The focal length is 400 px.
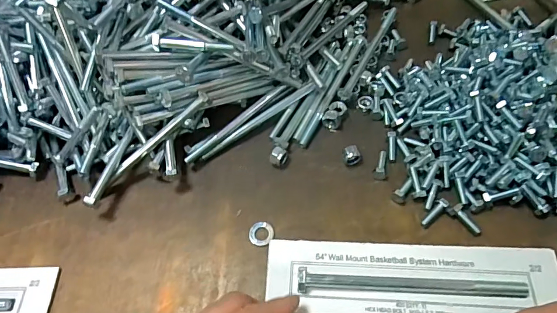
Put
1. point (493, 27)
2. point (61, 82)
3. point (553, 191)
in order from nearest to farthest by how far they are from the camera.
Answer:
point (553, 191) → point (61, 82) → point (493, 27)

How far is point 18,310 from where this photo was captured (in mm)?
342

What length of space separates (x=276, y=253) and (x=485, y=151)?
0.22 meters

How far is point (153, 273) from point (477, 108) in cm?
33.8

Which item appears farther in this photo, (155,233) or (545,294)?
(155,233)

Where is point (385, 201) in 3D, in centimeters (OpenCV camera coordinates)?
(10.1, 4.3, 37.7)

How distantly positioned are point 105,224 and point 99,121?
0.357 ft

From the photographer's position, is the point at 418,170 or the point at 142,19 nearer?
the point at 418,170

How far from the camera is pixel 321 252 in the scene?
32.5cm

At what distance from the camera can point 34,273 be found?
1.184ft

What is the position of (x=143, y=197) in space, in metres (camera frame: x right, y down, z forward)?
(-0.137, 0.041, 0.402)

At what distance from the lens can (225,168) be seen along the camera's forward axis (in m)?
0.41

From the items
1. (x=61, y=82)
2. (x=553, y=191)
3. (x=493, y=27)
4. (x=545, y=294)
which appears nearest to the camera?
(x=545, y=294)

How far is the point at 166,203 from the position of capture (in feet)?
1.30

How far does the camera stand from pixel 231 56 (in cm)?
41.1

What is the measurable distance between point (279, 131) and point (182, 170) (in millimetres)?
109

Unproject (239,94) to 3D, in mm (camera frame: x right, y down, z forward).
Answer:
(-42, -68, 433)

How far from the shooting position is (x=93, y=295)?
350 mm

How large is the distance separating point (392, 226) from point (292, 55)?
0.21 meters

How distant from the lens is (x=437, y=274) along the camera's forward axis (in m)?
0.31

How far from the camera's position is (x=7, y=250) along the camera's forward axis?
376 mm

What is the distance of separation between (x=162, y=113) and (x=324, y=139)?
0.17 m

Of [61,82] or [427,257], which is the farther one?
[61,82]
